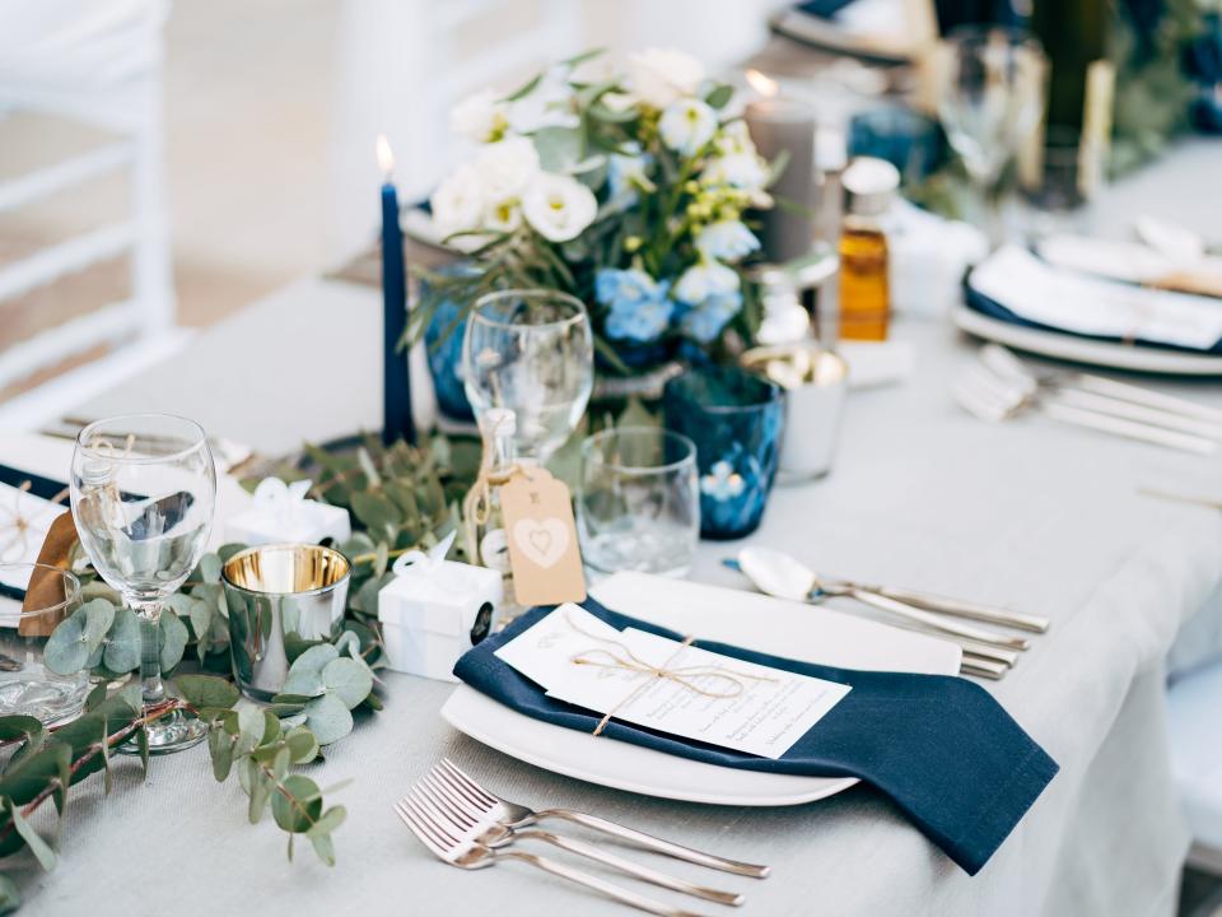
is the wine glass near (145, 531) thinner than 0.04 m across
Nope
Not the pixel distance, the real one: how far is the white charger plate near (721, 627) from the menu card near (670, 683) in metres?
Looks like 0.09 m.
Please estimate the real-world length of the wine glass near (145, 531), taking its longest visible dimension. I need it in metres.
around 0.19 m
The silver fork near (584, 819) is bigger or the white charger plate near (721, 627) is bigger?
The white charger plate is physically larger.
How long is the menu card near (670, 683), as best you can tell in metres?
It's 0.19 m long.
Can you estimate how long the navy blue napkin near (857, 736) is in metres?
Roughly 0.33 m.
